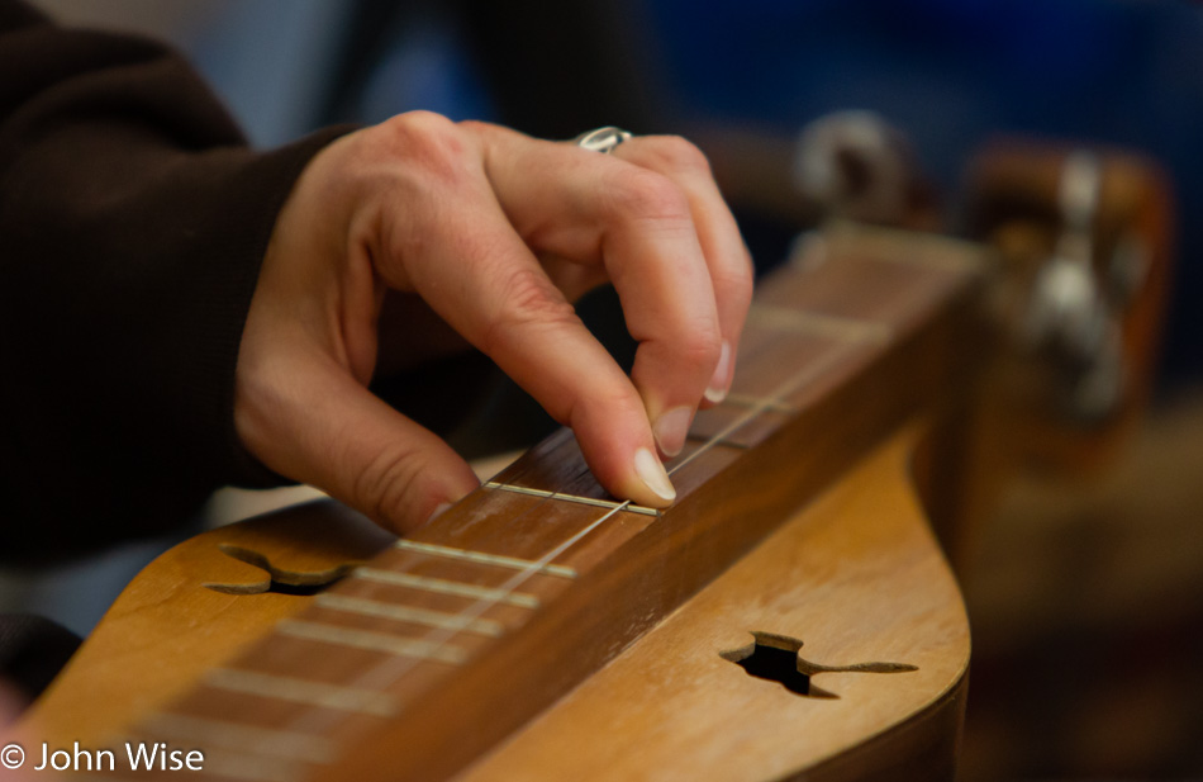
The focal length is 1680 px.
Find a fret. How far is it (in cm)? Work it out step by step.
Position in the image: (242, 737)
Endpoints: (143, 724), (336, 754)
Size in pixels = √((336 - 143)² + (754 - 724)²) = 195 px
Physical size ≈ 3.5 cm
Distance = focal length × physical size / size in pixels = 1680 × 3.5 / 195 = 30.2 cm
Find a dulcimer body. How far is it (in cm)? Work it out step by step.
Position in the image: (607, 586)
Endpoints: (52, 745), (956, 472)
Size in pixels = √((956 - 52)² + (745 - 472)²) = 944 px
Physical size ≈ 21.2 cm
Distance = focal length × physical size / size in pixels = 1680 × 21.2 / 944 = 37.7 cm
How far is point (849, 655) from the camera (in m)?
0.38
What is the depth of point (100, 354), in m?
0.45
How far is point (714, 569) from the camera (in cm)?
42.0
